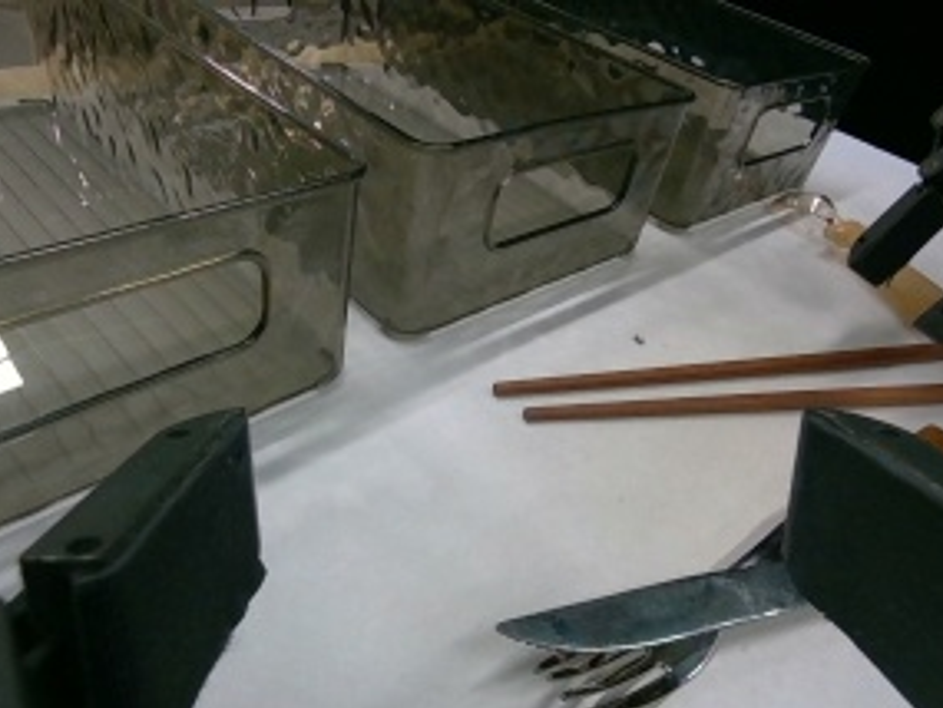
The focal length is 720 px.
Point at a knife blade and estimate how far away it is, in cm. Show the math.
Location: (660, 613)
Edge pixels: (645, 586), (658, 644)
Size in pixels = √((658 − 645)² + (644 − 586)²) = 59 px
True size ≈ 1.5 cm
Distance = focal length × true size / size in pixels = 720 × 1.5 / 59 = 18.3 cm
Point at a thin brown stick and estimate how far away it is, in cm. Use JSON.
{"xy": [901, 355], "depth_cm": 31.7}
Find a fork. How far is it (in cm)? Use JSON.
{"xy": [663, 666], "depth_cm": 18.4}
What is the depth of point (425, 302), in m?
0.26
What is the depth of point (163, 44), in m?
0.26
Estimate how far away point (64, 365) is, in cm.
22.7
